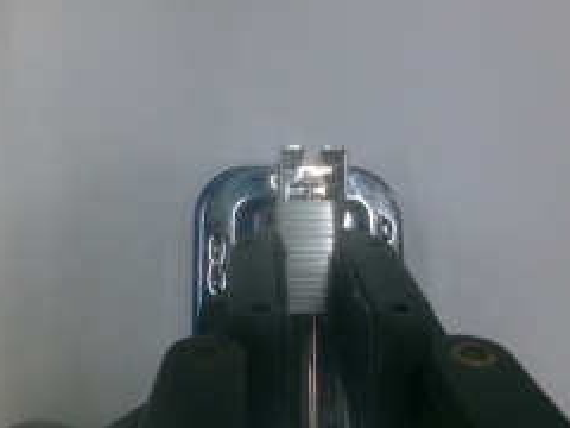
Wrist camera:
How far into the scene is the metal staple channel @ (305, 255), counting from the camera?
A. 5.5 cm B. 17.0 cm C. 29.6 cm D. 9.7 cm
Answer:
D.
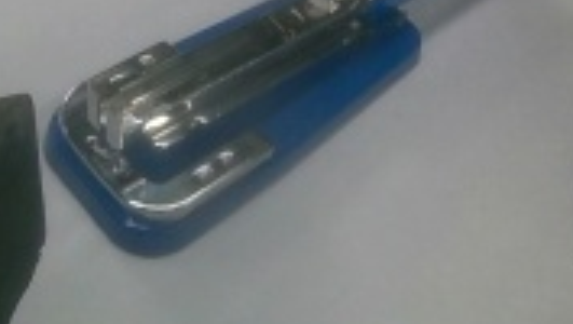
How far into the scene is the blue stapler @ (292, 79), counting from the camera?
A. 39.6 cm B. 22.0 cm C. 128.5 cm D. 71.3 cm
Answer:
B.
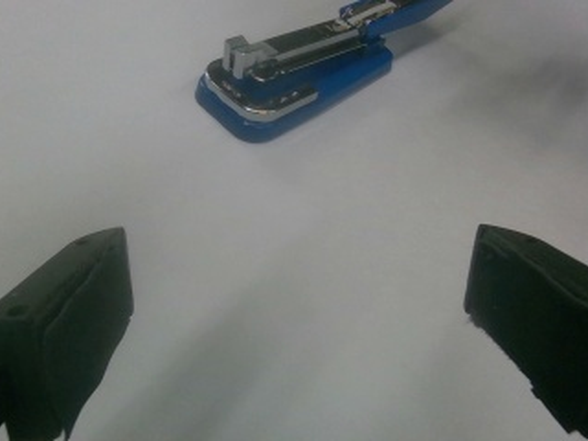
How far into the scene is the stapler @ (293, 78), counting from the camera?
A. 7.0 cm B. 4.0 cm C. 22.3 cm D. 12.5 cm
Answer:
C.
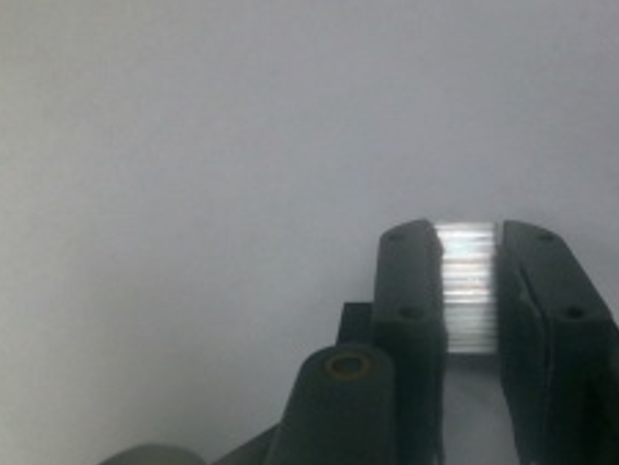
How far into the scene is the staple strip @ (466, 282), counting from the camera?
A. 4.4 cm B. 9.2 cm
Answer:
B.
